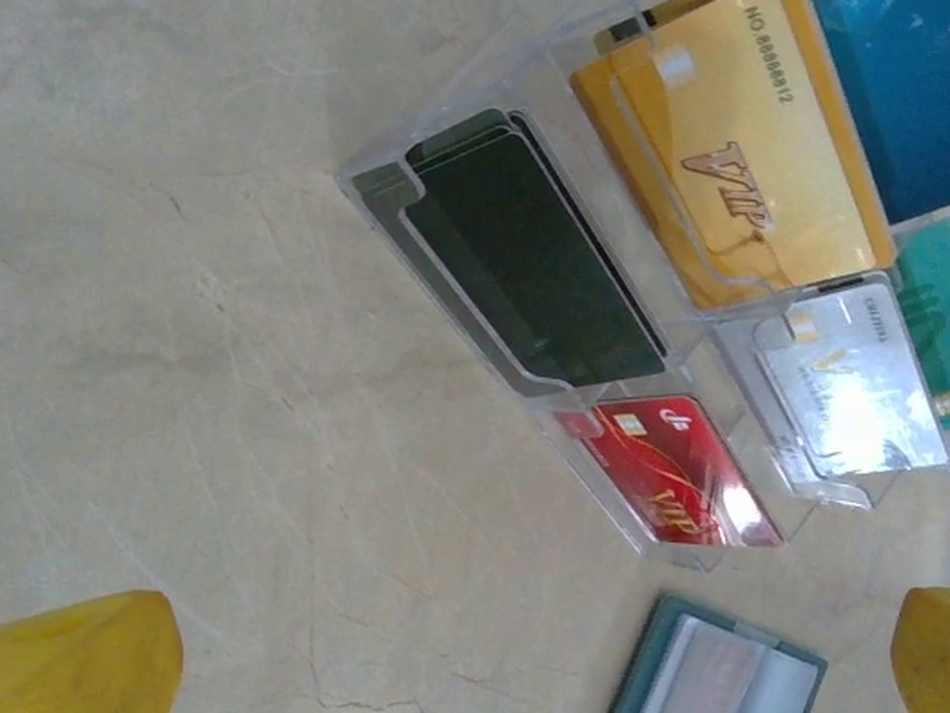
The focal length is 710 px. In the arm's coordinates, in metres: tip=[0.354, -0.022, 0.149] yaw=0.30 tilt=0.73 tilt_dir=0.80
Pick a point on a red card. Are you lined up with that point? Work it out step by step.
Red card: pixel (657, 447)
Where the gripper would land, going straight down: (236, 443)
Error right in the picture ≈ 0.128 m
Error up in the picture ≈ -0.015 m
Picture right, in the arm's axes = (cos(yaw), sin(yaw)) = (cos(0.30), sin(0.30)) = (0.955, 0.296)
Picture up, in the arm's axes = (-sin(yaw), cos(yaw)) = (-0.296, 0.955)
Move = error right * picture right + error up * picture up = 0.128 * (0.955, 0.296) + (-0.015) * (-0.296, 0.955) = (0.127, 0.024) m
New position = tip + move = (0.354, -0.022) + (0.127, 0.024) = (0.481, 0.002) m
Length of the move = sqrt(0.127^2 + 0.024^2) = 0.129 m
Lined up (within 0.02 m)? 0.129 >= 0.02, so no
